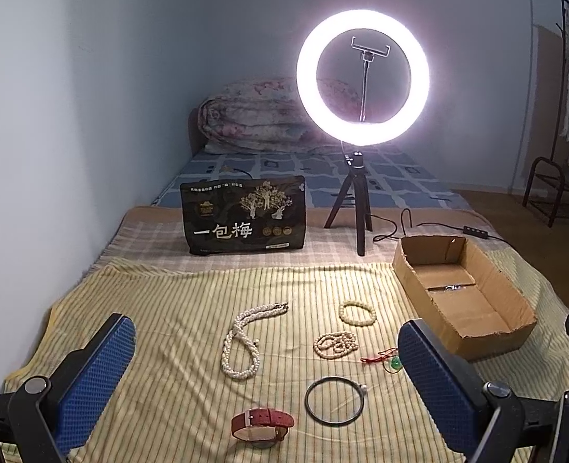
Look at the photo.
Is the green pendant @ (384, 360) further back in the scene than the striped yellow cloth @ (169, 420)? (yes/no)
Yes.
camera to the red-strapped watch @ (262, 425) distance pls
26.9 centimetres.
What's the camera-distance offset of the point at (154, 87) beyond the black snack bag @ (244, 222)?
24.2 centimetres.
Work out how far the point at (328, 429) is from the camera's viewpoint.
30.9 centimetres.
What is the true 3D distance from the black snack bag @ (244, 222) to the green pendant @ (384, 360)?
35.9 centimetres.
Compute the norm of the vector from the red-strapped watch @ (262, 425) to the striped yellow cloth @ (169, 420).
11.9 centimetres.
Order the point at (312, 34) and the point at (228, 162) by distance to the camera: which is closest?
The point at (312, 34).
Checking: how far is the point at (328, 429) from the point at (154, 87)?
96.8 centimetres.
